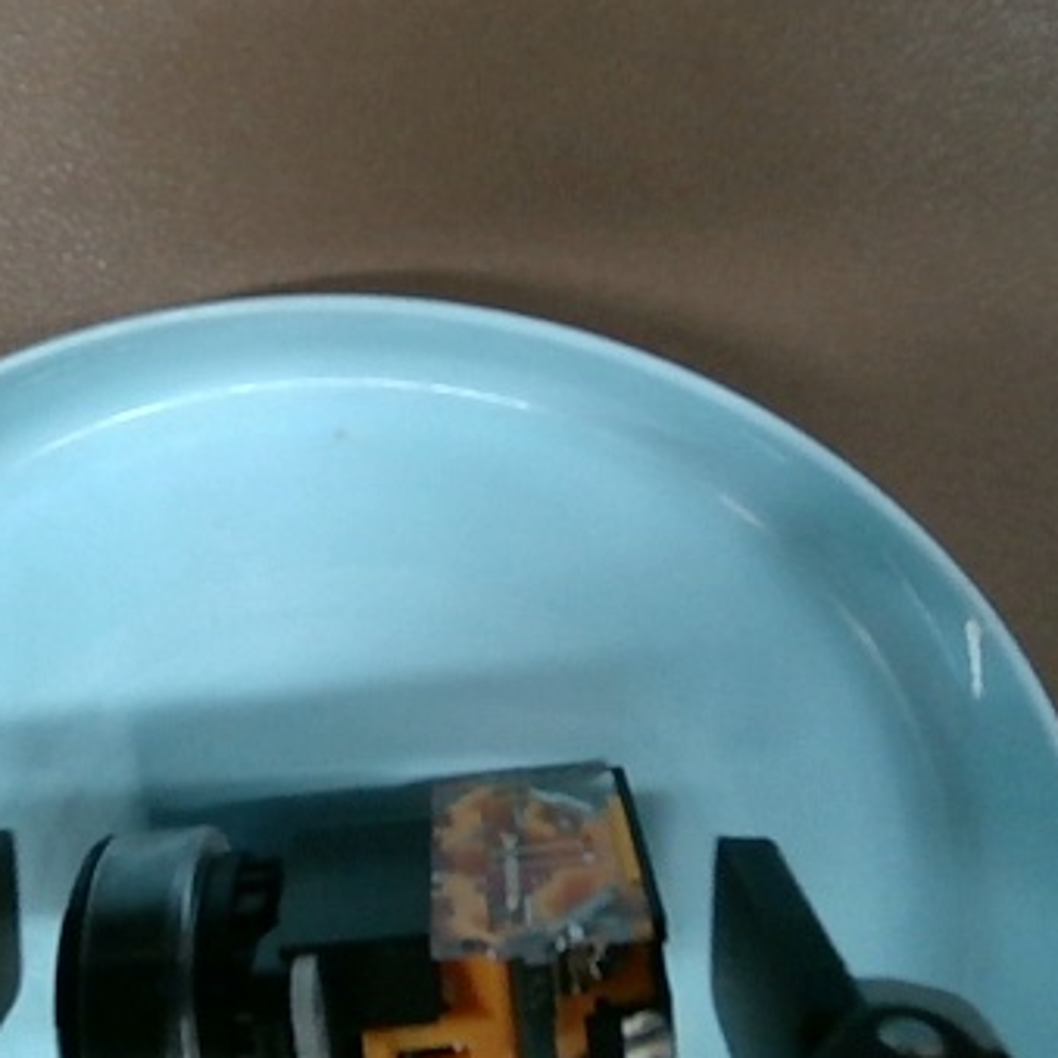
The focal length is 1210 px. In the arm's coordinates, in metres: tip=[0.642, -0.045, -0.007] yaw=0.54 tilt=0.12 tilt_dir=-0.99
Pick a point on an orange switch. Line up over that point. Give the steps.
Orange switch: pixel (463, 981)
Where the gripper would land: (364, 904)
Error right in the picture ≈ 0.013 m
Error up in the picture ≈ 0.013 m, ignoring height (the point only appears below the landing spot because of the viewpoint)
Picture right, in the arm's axes = (cos(yaw), sin(yaw)) = (cos(0.54), sin(0.54)) = (0.858, 0.514)
Picture up, in the arm's axes = (-sin(yaw), cos(yaw)) = (-0.514, 0.858)
Move = error right * picture right + error up * picture up = 0.013 * (0.858, 0.514) + 0.013 * (-0.514, 0.858) = (0.004, 0.018) m
Goal = tip + move = (0.642, -0.045) + (0.004, 0.018) = (0.646, -0.027) m
Distance to move = sqrt(0.004^2 + 0.018^2) = 0.018 m
Lined up already (within 0.02 m)? 0.018 < 0.02, so yes
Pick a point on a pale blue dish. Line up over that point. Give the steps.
Pale blue dish: pixel (213, 529)
Where the gripper would land: (364, 904)
Error right in the picture ≈ -0.015 m
Error up in the picture ≈ 0.056 m
Picture right, in the arm's axes = (cos(yaw), sin(yaw)) = (cos(0.54), sin(0.54)) = (0.858, 0.514)
Picture up, in the arm's axes = (-sin(yaw), cos(yaw)) = (-0.514, 0.858)
Move = error right * picture right + error up * picture up = -0.015 * (0.858, 0.514) + 0.056 * (-0.514, 0.858) = (-0.042, 0.040) m
Goal = tip + move = (0.642, -0.045) + (-0.042, 0.040) = (0.600, -0.005) m
Distance to move = sqrt((-0.042)^2 + 0.040^2) = 0.058 m
Lined up already (within 0.02 m)? 0.058 >= 0.02, so no
